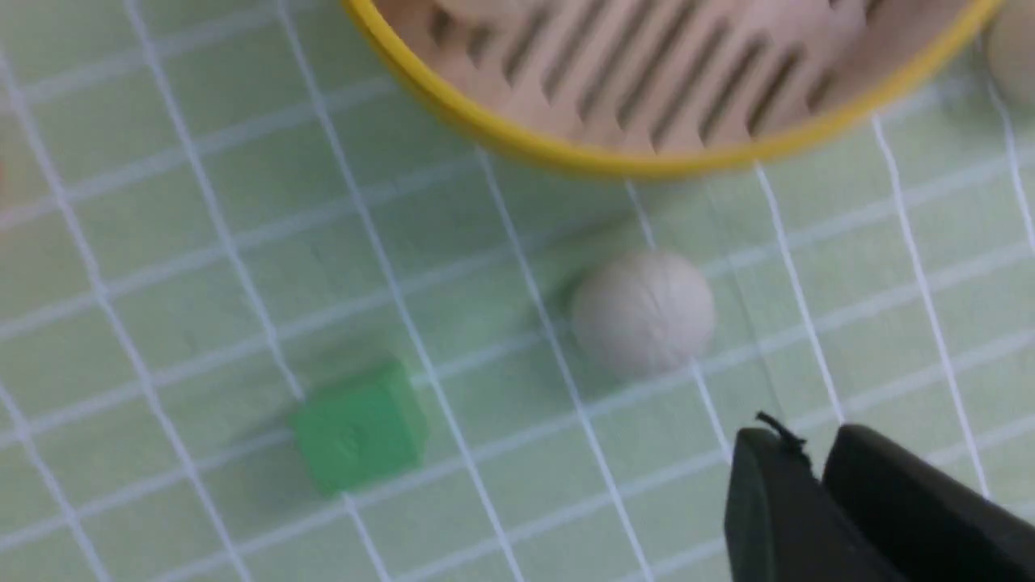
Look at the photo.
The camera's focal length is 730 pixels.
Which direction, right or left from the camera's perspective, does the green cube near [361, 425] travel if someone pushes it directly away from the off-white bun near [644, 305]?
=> Left.
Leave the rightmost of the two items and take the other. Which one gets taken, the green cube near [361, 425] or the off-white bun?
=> The green cube.
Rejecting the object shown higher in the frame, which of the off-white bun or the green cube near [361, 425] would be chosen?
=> The green cube.
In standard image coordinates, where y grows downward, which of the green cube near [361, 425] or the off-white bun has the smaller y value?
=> The off-white bun.
